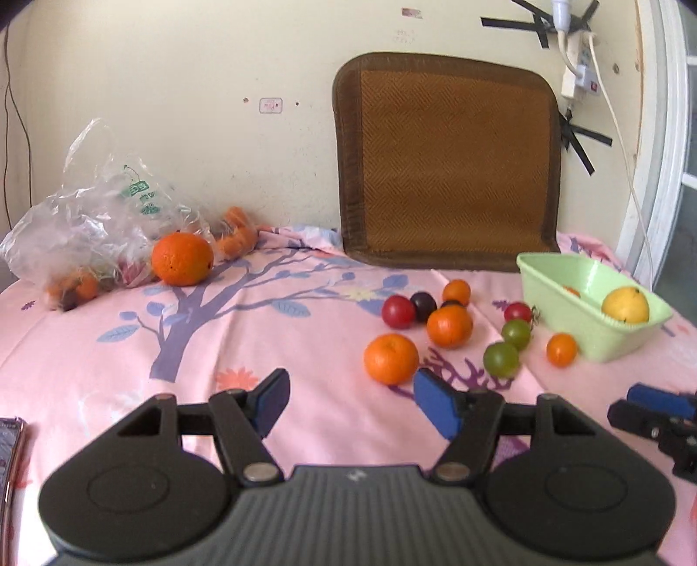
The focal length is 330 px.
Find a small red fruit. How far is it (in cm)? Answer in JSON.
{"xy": [397, 311], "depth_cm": 27.8}
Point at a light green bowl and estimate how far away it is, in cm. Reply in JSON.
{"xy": [603, 338], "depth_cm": 22.7}
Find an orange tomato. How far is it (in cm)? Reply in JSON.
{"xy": [562, 348], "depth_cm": 23.6}
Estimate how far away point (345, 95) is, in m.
0.393
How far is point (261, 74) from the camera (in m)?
0.373
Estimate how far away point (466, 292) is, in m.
0.320
